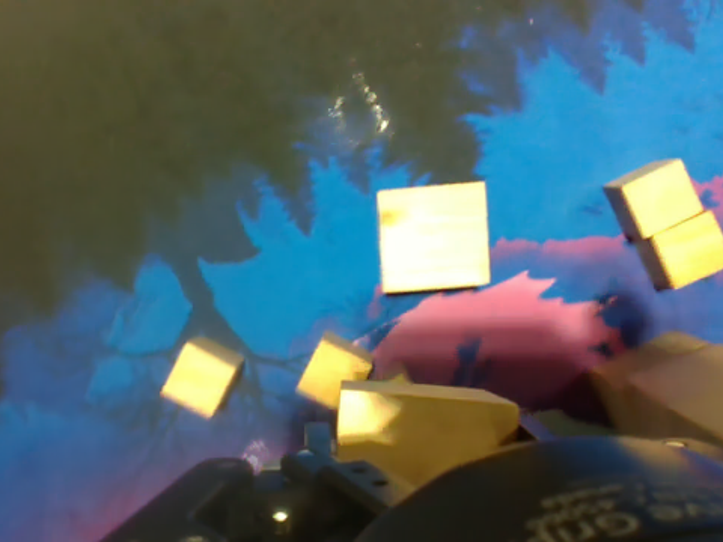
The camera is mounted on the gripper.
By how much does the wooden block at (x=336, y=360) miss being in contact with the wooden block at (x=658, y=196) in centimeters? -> 14.3
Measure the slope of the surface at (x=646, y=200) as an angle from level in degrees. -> 2
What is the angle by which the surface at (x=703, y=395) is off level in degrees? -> 88
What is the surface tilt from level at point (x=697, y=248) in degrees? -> 2
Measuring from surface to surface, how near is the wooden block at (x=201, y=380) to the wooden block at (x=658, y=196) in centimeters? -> 20.7
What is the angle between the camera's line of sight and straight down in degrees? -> 5
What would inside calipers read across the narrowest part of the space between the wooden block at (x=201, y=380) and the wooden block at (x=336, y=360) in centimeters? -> 3.0
